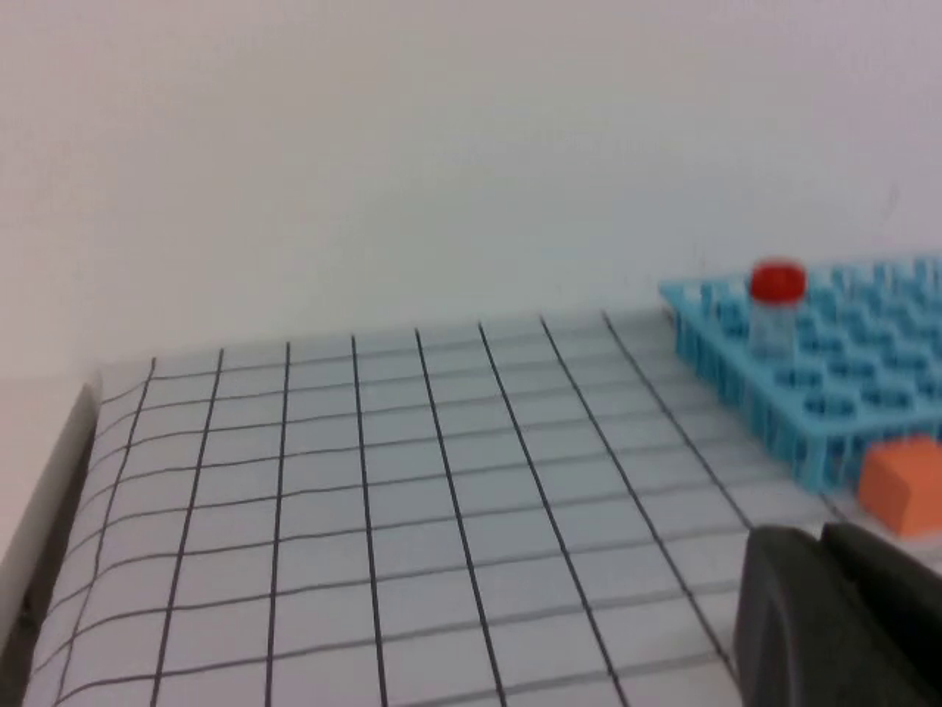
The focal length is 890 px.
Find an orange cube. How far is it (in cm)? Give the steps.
Location: (901, 479)
Opposite edges: (900, 439), (900, 535)
Size in the image = 535 - 439 = 96 px
Real size ≈ 4.9 cm
Distance = focal length · real size / size in the image = 890 · 4.9 / 96 = 45.4 cm
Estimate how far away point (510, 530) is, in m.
0.46
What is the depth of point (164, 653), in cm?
39.6
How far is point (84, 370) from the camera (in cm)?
64.9
